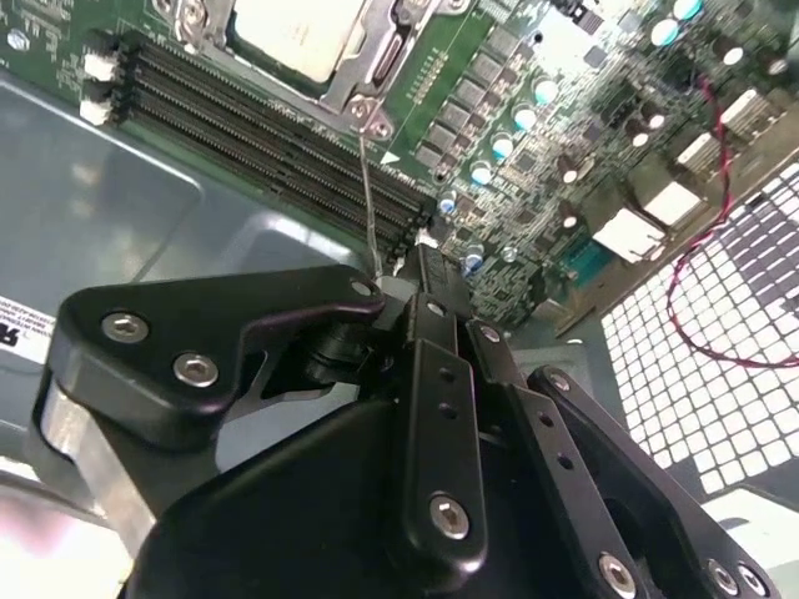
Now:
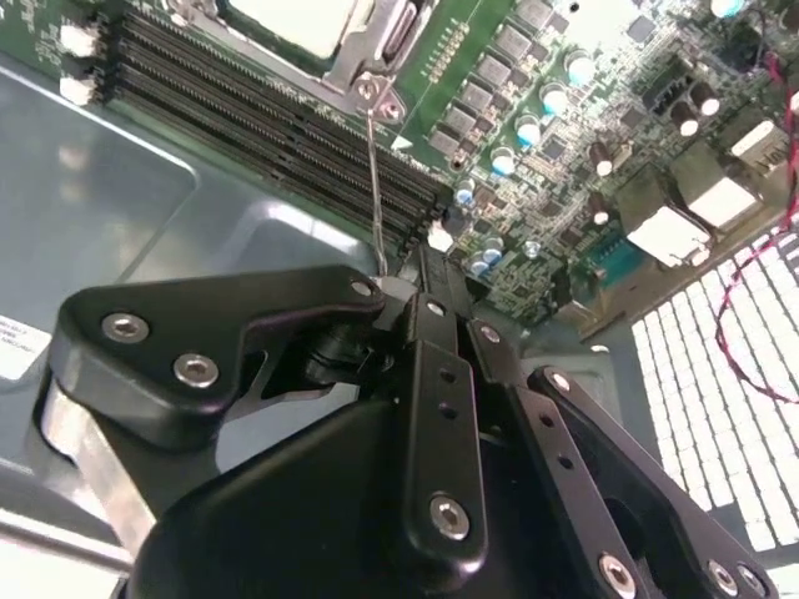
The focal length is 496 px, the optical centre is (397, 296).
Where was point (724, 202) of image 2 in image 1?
[674, 203]
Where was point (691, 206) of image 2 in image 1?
[646, 208]
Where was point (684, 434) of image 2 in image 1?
[648, 406]
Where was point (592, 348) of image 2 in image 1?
[567, 342]
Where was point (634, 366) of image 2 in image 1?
[605, 354]
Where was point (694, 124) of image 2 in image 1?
[645, 136]
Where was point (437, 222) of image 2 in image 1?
[423, 230]
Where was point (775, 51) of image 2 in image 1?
[707, 76]
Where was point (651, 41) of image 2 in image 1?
[604, 67]
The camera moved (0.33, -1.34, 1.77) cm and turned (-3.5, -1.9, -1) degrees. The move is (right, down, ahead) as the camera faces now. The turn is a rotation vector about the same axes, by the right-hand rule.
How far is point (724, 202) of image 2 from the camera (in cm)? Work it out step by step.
Match in image 1: (674, 203)
Lens distortion: small
With the camera's turn undone = (674, 203) rotated by (3.5, 1.9, 1) degrees = (702, 174)
Parallax in y = 174 - 202 = -28 px
Pixels from centre = 174 - 296 = -122 px
Depth = (focal length * move down - pixels from centre * move ahead) / parallax = (496 * (-1.34) - (-122) * 1.77) / (-28) = (-664.64 - (-215.94)) / (-28) = -448.7 / (-28) = 16.0 cm
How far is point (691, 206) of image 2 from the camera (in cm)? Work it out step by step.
Match in image 1: (646, 208)
Lens distortion: small
With the camera's turn undone = (646, 208) rotated by (3.5, 1.9, 1) degrees = (672, 179)
Parallax in y = 179 - 206 = -27 px
Pixels from centre = 179 - 296 = -117 px
Depth = (focal length * move down - pixels from centre * move ahead) / parallax = (496 * (-1.34) - (-117) * 1.77) / (-27) = (-664.64 - (-207.09)) / (-27) = -457.55 / (-27) = 16.9 cm
